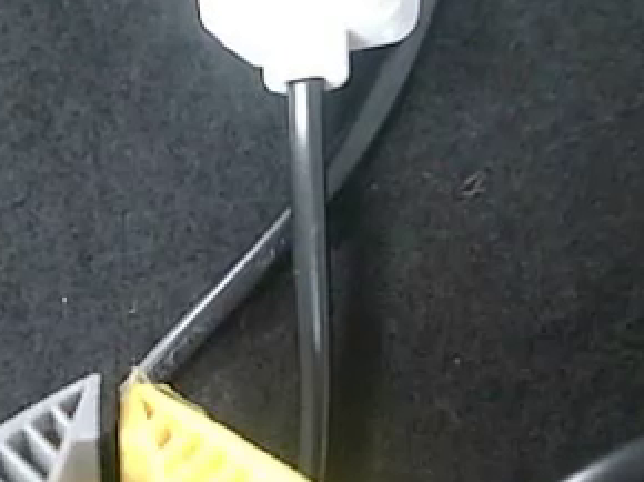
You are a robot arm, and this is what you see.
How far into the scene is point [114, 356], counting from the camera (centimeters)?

15.4 cm

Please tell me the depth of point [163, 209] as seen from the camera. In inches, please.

6.2 in

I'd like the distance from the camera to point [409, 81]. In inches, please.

6.1 in

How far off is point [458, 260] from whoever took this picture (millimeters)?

149 mm

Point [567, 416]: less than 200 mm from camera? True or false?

true

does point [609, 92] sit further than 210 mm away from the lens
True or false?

false

